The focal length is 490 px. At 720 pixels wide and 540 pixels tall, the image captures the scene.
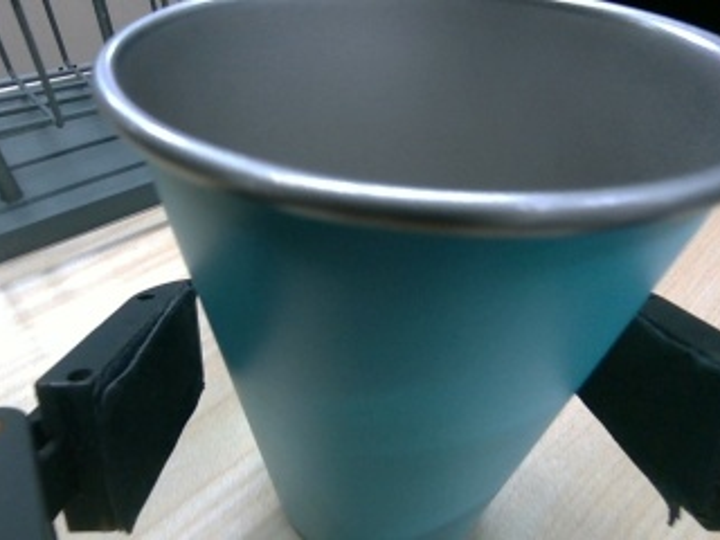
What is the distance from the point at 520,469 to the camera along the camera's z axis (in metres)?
0.142

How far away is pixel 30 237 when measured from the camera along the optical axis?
0.672 ft

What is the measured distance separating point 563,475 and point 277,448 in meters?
0.095

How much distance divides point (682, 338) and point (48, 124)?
26.6 centimetres

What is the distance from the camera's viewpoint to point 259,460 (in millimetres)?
141

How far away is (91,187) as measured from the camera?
221 millimetres

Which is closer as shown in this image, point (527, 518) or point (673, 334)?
point (673, 334)

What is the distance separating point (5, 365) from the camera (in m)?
0.163

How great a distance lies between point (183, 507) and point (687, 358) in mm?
123

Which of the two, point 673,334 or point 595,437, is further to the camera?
point 595,437

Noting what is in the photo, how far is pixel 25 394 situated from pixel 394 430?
144 millimetres

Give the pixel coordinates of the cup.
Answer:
(435, 338)

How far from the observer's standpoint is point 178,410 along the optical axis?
87 mm

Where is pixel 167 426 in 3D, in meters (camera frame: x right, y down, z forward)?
(-0.033, 0.027, 0.083)

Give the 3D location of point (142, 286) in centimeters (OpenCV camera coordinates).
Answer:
(-8.8, 0.7, 19.6)

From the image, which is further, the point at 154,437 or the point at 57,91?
the point at 57,91

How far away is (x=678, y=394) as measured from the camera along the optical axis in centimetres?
7.2

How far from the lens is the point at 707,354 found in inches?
2.70
